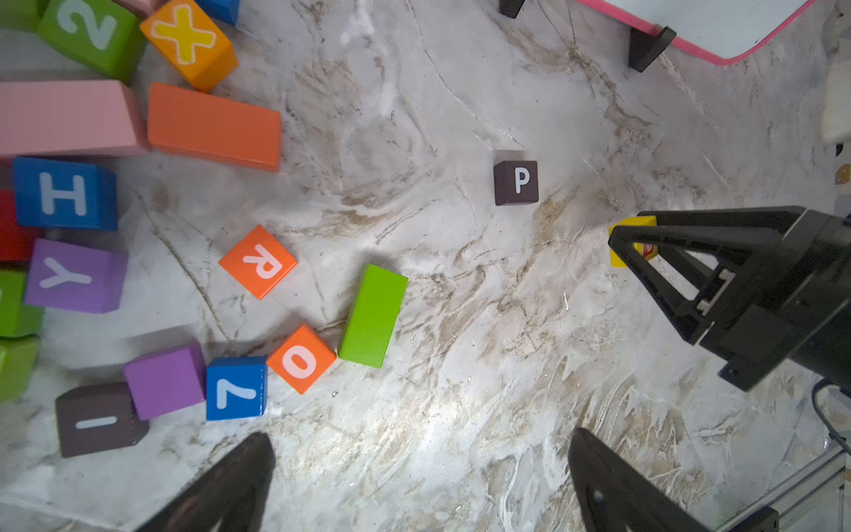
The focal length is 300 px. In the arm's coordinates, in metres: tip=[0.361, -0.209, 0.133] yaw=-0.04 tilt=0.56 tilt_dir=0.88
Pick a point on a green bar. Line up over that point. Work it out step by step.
Green bar: pixel (372, 315)
Going straight down, the gripper lands at: (363, 353)
Offset right in the picture: about 0.005 m
Offset up in the picture: about 0.022 m
Picture right, in the arm's axes = (cos(yaw), sin(yaw)) = (cos(-0.04), sin(-0.04)) = (0.999, -0.040)
Picture up, in the arm's axes = (-sin(yaw), cos(yaw)) = (0.040, 0.999)
Move = offset right * picture right + offset up * picture up = 0.005 * (0.999, -0.040) + 0.022 * (0.040, 0.999) = (0.006, 0.022) m
Goal = tip + move = (0.361, -0.209) + (0.006, 0.022) = (0.367, -0.187) m
Distance to move = sqrt(0.006^2 + 0.022^2) = 0.023 m
Lined up before moving (within 0.02 m)? 0.023 >= 0.02, so no
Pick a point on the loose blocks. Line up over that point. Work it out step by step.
Loose blocks: pixel (68, 276)
Going straight down, the gripper lands at: (363, 353)
Offset right in the picture: about -0.141 m
Offset up in the picture: about 0.049 m
Picture right, in the arm's axes = (cos(yaw), sin(yaw)) = (cos(-0.04), sin(-0.04)) = (0.999, -0.040)
Picture up, in the arm's axes = (-sin(yaw), cos(yaw)) = (0.040, 0.999)
Move = offset right * picture right + offset up * picture up = -0.141 * (0.999, -0.040) + 0.049 * (0.040, 0.999) = (-0.139, 0.055) m
Goal = tip + move = (0.361, -0.209) + (-0.139, 0.055) = (0.222, -0.154) m
Distance to move = sqrt((-0.139)^2 + 0.055^2) = 0.149 m
Lined up before moving (within 0.02 m)? 0.149 >= 0.02, so no
